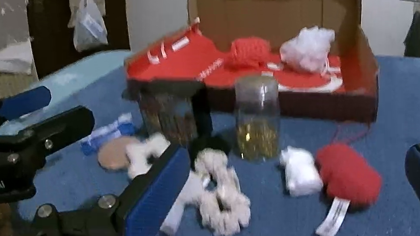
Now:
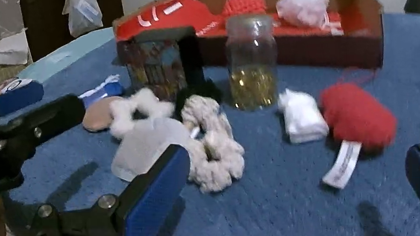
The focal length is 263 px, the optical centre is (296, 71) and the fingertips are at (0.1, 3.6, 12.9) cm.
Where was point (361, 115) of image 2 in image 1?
[352, 176]
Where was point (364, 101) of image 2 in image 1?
[354, 163]
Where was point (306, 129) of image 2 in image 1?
[303, 186]
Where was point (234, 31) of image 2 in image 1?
[244, 94]
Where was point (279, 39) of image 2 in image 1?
[283, 95]
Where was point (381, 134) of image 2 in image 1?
[367, 194]
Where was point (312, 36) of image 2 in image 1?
[312, 93]
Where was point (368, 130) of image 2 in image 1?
[357, 190]
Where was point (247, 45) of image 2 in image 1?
[254, 106]
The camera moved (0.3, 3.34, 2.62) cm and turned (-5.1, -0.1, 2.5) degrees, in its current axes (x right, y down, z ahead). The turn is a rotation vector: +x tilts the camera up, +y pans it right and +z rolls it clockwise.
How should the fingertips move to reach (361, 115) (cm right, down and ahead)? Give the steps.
Match in image 1: (352, 176)
Lens distortion: too large to triangulate
Depth by eye ≈ 16.8 cm
Right of the camera ≈ 4.3 cm
Down from the camera ≈ 2.9 cm
From the fingertips = (right, down, depth) - fingertips = (4.3, 2.9, 16.8) - (0.1, 3.6, 12.9) = (4.2, -0.7, 3.9) cm
If I closed now, would that point be between the fingertips? no
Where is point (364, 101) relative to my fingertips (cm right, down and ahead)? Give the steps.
Match in image 1: (354, 163)
Lens distortion: too large to triangulate
Depth by eye ≈ 18.0 cm
Right of the camera ≈ 4.8 cm
Down from the camera ≈ 2.1 cm
From the fingertips = (right, down, depth) - fingertips = (4.8, 2.1, 18.0) - (0.1, 3.6, 12.9) = (4.7, -1.5, 5.1) cm
If I closed now, would that point be between the fingertips? no
